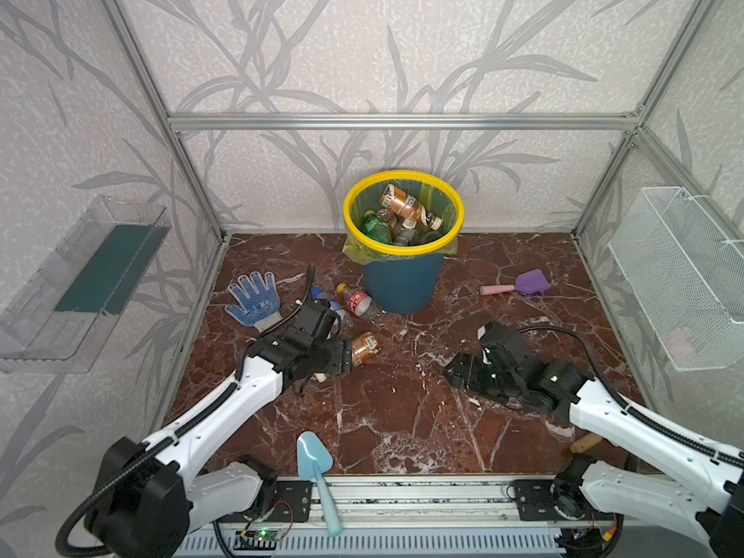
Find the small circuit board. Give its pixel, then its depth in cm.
(249, 539), 73.5 cm
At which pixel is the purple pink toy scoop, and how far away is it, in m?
(530, 282), 1.103 m
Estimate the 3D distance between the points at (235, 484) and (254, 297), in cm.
57.6
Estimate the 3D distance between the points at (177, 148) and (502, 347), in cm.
94.7
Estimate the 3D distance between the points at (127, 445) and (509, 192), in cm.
110.5
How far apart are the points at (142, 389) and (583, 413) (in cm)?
92.5
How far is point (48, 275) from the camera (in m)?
0.64
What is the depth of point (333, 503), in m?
0.74
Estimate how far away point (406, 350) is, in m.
0.97
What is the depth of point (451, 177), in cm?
113.8
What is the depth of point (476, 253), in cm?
118.9
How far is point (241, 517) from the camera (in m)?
0.73
